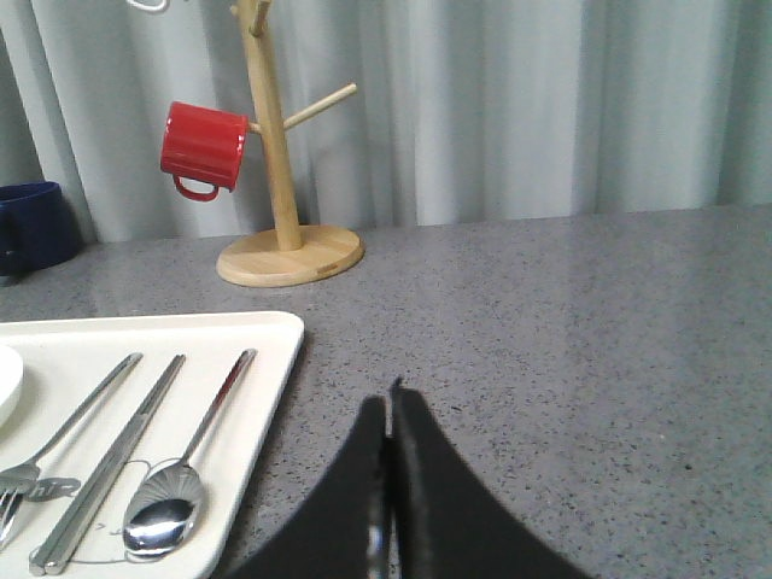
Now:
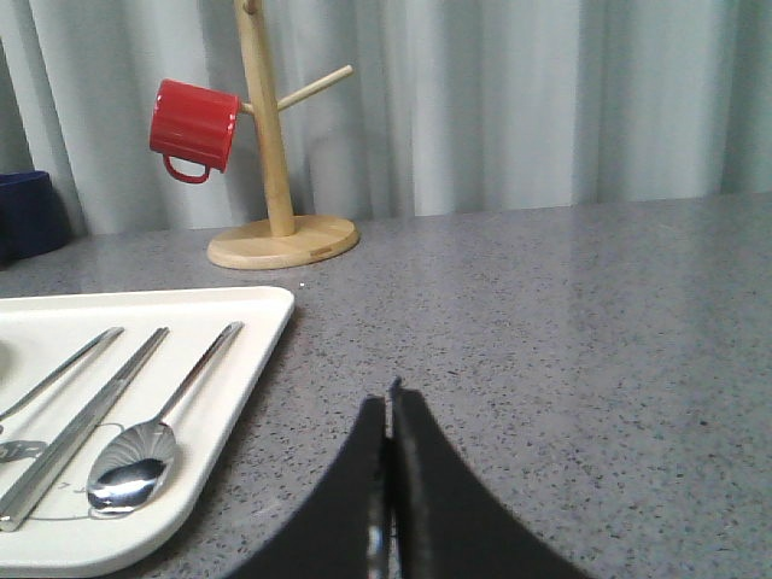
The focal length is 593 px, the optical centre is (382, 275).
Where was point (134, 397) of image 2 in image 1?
[158, 431]
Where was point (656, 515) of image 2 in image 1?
[641, 565]
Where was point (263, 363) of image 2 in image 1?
[278, 399]
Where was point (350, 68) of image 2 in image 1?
[354, 86]
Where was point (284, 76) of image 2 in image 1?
[289, 92]
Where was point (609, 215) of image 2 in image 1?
[607, 227]
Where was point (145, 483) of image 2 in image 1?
[176, 524]
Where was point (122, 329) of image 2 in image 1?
[141, 355]
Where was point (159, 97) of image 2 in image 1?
[170, 120]
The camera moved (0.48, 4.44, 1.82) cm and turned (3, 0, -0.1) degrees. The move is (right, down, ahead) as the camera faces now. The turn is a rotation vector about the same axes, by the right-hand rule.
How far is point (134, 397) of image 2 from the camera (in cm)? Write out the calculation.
Match in image 1: (158, 431)
Lens distortion: small
With the camera's turn undone = (158, 431) rotated by (-3, 0, 0.1) degrees = (154, 464)
Parallax in y = 464 − 397 = 67 px
Pixels from centre = 464 − 275 = 189 px
Depth = (focal length × move down − pixels from centre × move ahead) ÷ parallax = (593 × 4.44 − 189 × 1.82) ÷ 67 = (2632.92 − 343.98) ÷ 67 = 2288.94 ÷ 67 = 34.2 cm
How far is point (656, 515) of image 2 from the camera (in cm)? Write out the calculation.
Match in image 1: (641, 565)
Lens distortion: small
With the camera's turn undone = (641, 565) rotated by (-3, 0, 0.1) degrees = (648, 605)
Parallax in y = 605 − 515 = 90 px
Pixels from centre = 605 − 275 = 330 px
Depth = (focal length × move down − pixels from centre × move ahead) ÷ parallax = (593 × 4.44 − 330 × 1.82) ÷ 90 = (2632.92 − 600.6) ÷ 90 = 2032.32 ÷ 90 = 22.6 cm
